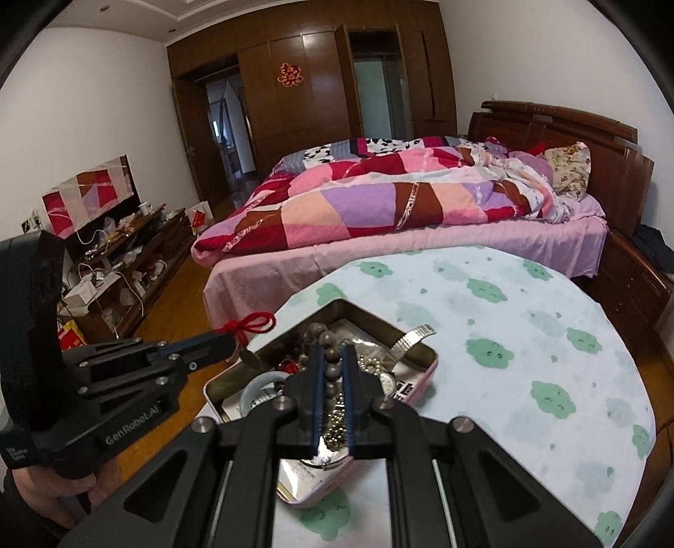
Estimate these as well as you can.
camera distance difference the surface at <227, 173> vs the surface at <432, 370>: 353 cm.
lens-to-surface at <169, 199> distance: 233 cm.
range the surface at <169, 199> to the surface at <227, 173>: 170 cm.
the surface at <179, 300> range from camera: 155 cm.
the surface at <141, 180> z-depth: 183 cm.
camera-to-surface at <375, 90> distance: 296 cm.
